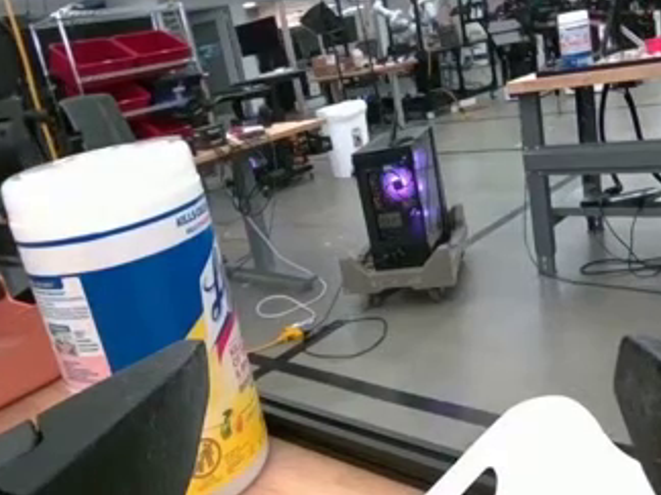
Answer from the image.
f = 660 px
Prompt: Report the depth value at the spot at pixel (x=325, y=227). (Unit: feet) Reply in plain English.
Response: Its depth is about 12.3 ft.

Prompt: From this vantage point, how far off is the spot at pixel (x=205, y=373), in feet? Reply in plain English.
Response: Close to 0.4 ft.

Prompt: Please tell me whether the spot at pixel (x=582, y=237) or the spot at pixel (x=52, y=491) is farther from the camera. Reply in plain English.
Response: The more distant is the spot at pixel (x=582, y=237).

